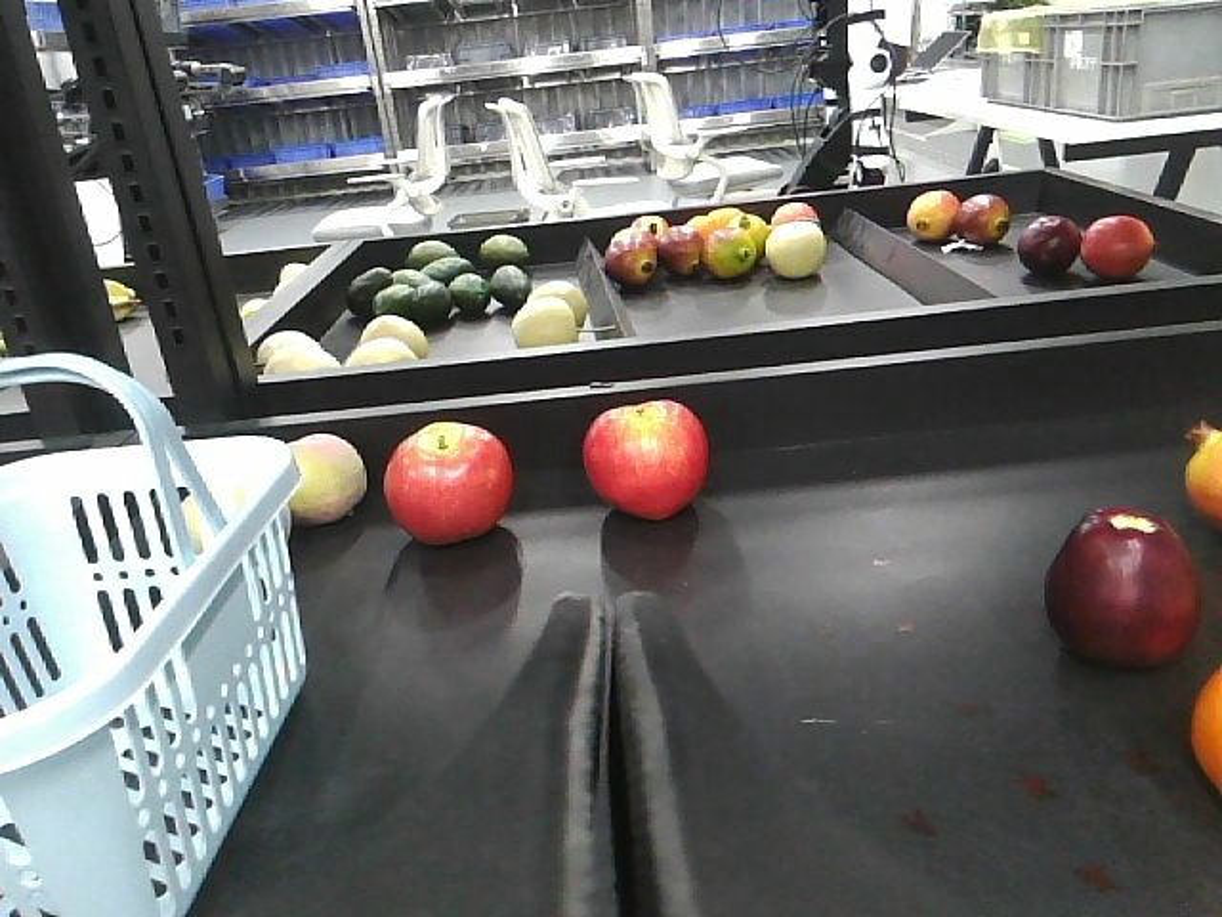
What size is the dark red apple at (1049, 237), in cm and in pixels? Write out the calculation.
True size ≈ 7.7 cm
Edges: (1049, 214), (1049, 276)
Size in the image = 276 − 214 = 62 px
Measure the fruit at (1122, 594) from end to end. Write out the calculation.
True size ≈ 8.3 cm
Edges: (1122, 509), (1122, 665)
Size in the image = 665 − 509 = 156 px
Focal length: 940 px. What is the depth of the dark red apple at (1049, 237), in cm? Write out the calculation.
Depth = focal length × true size ÷ size in the image = 940 × 7.7 ÷ 62 = 116.7 cm
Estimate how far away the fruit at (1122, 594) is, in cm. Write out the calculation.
Depth = focal length × true size ÷ size in the image = 940 × 8.3 ÷ 156 = 50.0 cm
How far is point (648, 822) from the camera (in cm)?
7.8
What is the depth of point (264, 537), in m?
0.515
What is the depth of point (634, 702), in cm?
9.2
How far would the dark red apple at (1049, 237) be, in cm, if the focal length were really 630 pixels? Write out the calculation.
Depth = focal length × true size ÷ size in the image = 630 × 7.7 ÷ 62 = 78.2 cm
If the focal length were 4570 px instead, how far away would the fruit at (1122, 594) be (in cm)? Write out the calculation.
Depth = focal length × true size ÷ size in the image = 4570 × 8.3 ÷ 156 = 243.1 cm
